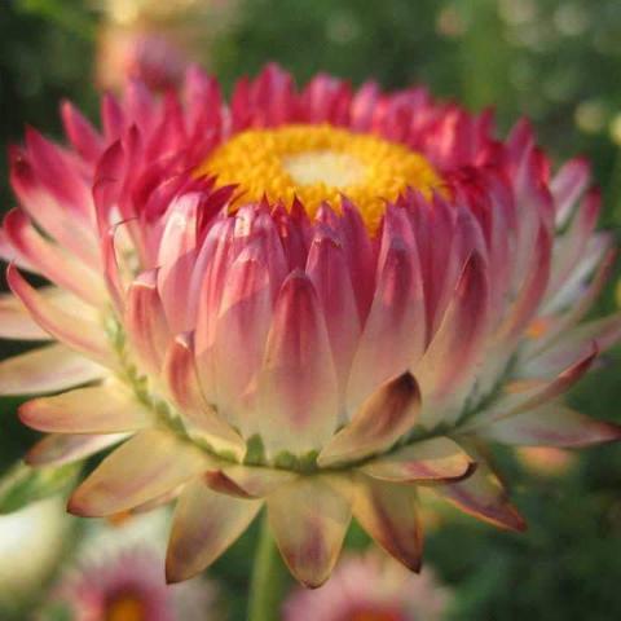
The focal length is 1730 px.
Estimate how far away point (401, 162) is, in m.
0.158
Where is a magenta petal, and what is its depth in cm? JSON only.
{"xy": [298, 373], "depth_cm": 13.7}
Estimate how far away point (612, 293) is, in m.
0.204
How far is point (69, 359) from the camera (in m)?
0.160
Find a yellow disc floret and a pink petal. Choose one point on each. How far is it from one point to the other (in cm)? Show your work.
Yellow disc floret: at (320, 168), depth: about 15.6 cm
Pink petal: at (243, 335), depth: about 13.7 cm
Offset in the image plane: about 1.6 cm
Depth offset = 15.6 - 13.7 = 1.9 cm
Total distance = sqrt(offset in the image plane^2 + depth offset^2) = sqrt(1.6^2 + 1.9^2) = 2.5 cm
